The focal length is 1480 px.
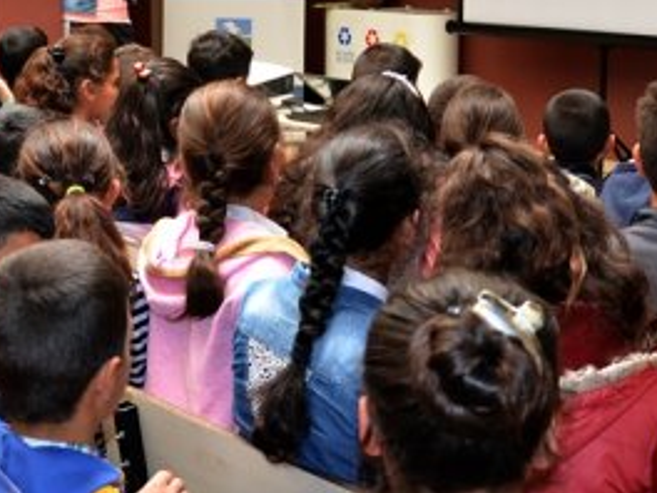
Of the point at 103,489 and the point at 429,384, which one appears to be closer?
the point at 429,384

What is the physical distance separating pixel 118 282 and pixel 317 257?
0.48 meters

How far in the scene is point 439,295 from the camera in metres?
1.50

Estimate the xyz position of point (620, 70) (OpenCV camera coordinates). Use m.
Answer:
(1.51, -0.91, 7.63)

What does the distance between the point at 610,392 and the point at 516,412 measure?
436mm

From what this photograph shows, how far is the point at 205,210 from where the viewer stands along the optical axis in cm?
270

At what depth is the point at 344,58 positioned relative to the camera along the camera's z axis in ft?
28.5

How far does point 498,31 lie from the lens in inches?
304

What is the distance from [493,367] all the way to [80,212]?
4.14 ft

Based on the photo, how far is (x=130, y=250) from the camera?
3023 mm

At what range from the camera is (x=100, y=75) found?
14.4ft

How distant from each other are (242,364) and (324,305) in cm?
26

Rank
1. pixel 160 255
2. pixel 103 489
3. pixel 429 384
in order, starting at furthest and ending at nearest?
pixel 160 255 > pixel 103 489 > pixel 429 384

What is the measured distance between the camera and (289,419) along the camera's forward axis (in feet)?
7.19

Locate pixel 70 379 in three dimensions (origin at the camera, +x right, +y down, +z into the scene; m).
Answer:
(-0.30, 0.15, 1.72)

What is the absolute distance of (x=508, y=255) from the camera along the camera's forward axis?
2139 millimetres

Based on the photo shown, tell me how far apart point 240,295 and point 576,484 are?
870 mm

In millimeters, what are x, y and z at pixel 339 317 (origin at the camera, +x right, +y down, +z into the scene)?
(17, 106, 2214)

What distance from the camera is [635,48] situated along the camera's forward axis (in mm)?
7389

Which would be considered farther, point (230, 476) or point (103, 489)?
point (230, 476)

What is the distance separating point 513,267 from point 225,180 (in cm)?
78

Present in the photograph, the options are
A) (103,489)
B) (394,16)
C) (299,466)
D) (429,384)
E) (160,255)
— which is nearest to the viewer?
(429,384)

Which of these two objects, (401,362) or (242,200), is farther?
(242,200)
